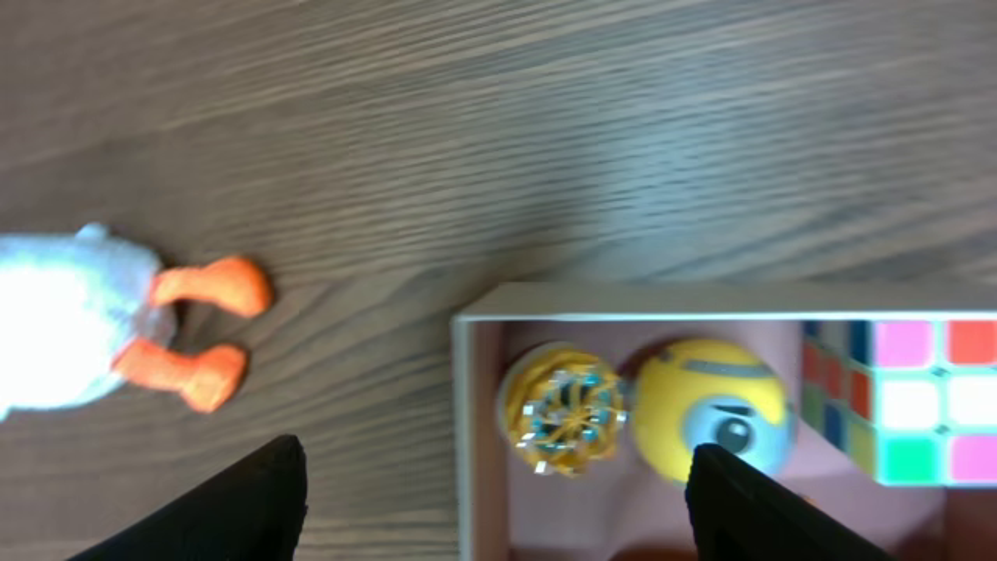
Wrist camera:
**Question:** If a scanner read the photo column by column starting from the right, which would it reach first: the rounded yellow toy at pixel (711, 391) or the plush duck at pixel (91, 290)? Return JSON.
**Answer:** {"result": "the rounded yellow toy"}

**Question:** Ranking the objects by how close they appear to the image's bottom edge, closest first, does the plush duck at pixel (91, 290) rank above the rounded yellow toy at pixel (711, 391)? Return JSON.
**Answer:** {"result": "no"}

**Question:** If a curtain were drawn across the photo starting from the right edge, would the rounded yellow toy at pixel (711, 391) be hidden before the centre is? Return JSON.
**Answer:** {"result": "yes"}

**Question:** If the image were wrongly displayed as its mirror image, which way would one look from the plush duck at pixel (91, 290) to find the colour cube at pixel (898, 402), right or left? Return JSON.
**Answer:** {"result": "left"}

